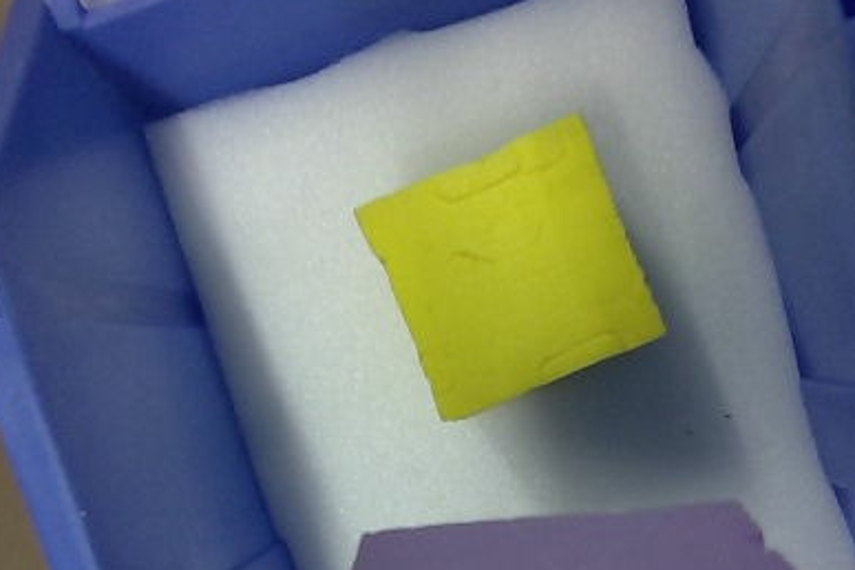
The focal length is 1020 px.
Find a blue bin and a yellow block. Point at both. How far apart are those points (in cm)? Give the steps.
Blue bin: at (56, 244), depth ≈ 24.8 cm
Yellow block: at (504, 250), depth ≈ 25.4 cm
Difference across the image ≈ 10.9 cm
Depth difference = 25.4 − 24.8 = 0.6 cm
Straight-line distance = √(difference across the image² + depth difference²) = √(10.9² + 0.6²) = 10.9 cm
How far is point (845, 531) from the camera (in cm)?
31.5
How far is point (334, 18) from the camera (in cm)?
30.0
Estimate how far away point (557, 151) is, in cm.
25.1
